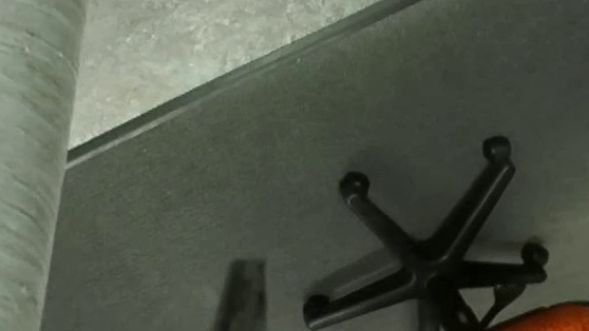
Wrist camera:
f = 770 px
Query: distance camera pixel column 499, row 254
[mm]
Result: 1892 mm
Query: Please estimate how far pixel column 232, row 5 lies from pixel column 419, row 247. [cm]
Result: 67.2 cm
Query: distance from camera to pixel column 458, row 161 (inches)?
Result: 68.2 in
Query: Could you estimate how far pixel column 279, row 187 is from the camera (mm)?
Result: 1677 mm
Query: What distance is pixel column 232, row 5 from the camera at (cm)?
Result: 147.6 cm
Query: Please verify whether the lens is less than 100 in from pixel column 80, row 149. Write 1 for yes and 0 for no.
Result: 1
